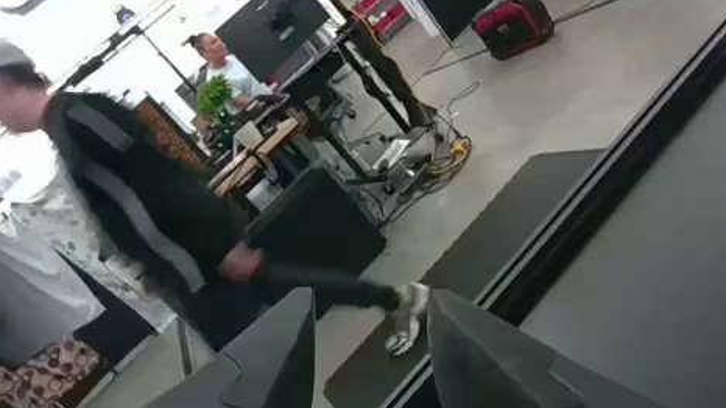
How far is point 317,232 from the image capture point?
264.3cm

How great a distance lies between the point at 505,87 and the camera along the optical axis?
3.072 meters

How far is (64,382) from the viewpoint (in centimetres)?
365.1

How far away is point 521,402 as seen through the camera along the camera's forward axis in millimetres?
66

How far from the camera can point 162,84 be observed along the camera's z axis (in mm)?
3594

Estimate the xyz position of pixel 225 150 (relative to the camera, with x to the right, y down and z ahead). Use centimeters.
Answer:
(-83.7, -32.3, 300.5)

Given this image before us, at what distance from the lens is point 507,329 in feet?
0.276

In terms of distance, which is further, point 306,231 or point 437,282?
point 306,231

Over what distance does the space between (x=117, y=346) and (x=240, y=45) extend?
8.178 ft

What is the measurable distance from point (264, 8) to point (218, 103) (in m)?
0.695

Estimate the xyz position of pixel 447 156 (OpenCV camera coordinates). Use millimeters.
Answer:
(487, -275, 3005)

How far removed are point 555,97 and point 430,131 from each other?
35.86 inches

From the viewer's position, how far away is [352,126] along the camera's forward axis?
3.654 metres

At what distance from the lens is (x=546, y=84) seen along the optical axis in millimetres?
2701

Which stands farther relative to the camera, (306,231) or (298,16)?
(298,16)

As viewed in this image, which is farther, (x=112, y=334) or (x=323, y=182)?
(x=112, y=334)

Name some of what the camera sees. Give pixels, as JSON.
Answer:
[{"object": "person", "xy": [136, 192]}]

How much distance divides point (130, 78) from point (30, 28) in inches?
27.69
